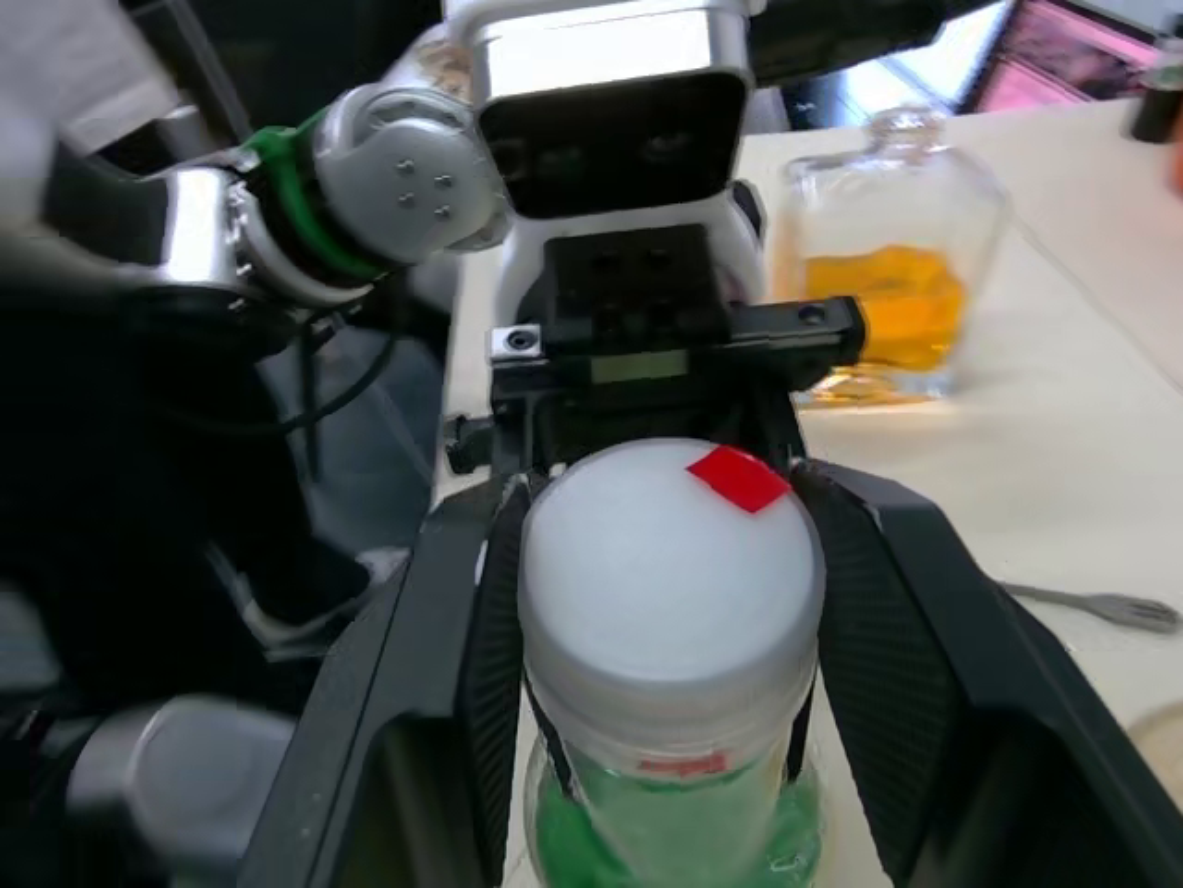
Tell me how wide the white cap seen at column 671, row 600 is.
Approximately 34 millimeters.
Could you estimate how far the white cap seen at column 671, row 600 is from the camera?
Approximately 80 millimeters.
